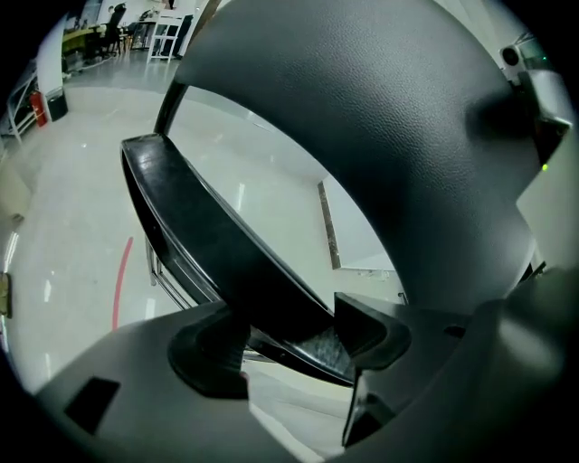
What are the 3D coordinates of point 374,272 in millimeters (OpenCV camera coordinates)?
(1051, 512, 1573)

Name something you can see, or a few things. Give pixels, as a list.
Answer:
- backrest (380, 136)
- seat (208, 243)

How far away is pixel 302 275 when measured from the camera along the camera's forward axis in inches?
41.39

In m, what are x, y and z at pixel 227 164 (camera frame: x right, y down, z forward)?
(-0.598, -0.628, 1.099)

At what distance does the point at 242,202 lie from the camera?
1.034 meters

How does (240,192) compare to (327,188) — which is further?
(327,188)

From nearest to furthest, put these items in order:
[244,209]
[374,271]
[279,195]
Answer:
[244,209] < [279,195] < [374,271]

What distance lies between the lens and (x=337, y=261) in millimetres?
1229

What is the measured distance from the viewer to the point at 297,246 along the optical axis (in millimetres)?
1144

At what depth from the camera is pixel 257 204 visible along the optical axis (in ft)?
3.604

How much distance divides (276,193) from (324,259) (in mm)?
773

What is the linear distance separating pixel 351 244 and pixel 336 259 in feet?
0.655

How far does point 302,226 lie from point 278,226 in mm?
261

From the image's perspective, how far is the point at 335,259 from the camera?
1257 millimetres

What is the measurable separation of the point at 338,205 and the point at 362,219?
1.068 feet

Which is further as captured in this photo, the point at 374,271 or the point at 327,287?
the point at 374,271

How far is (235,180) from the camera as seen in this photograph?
1.078 metres

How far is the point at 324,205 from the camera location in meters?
1.542
